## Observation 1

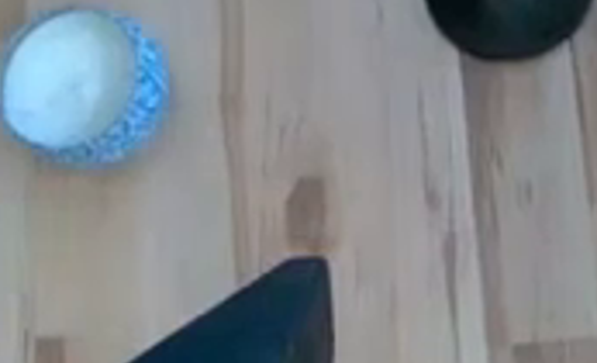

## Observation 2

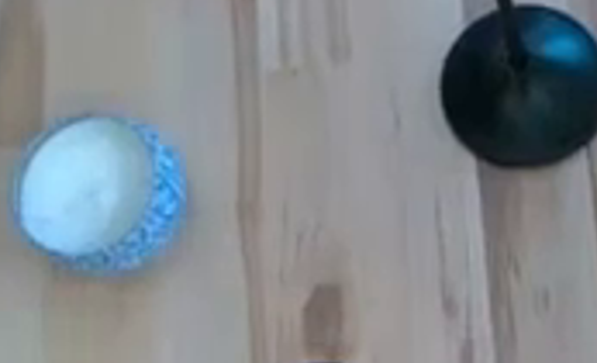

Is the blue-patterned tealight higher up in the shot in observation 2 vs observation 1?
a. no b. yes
a
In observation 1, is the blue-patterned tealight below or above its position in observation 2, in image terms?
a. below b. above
b
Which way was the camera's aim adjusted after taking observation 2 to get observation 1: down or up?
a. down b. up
a
